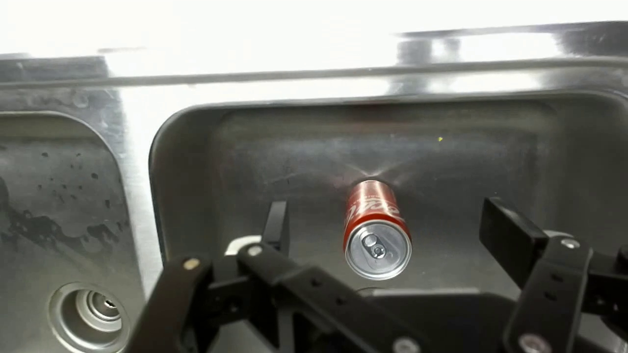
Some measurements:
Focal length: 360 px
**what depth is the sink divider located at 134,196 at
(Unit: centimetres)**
Looking through the camera, the sink divider located at 134,196 is about 27.4 centimetres away.

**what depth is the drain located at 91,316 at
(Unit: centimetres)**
Looking through the camera, the drain located at 91,316 is about 48.1 centimetres away.

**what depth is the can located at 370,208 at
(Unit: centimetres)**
Looking through the camera, the can located at 370,208 is about 30.5 centimetres away.

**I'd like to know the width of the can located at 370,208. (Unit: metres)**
In reality, the can located at 370,208 is 0.051 metres wide.

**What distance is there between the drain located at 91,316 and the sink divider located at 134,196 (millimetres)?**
Measured in 3D, the distance from the drain located at 91,316 to the sink divider located at 134,196 is 314 millimetres.

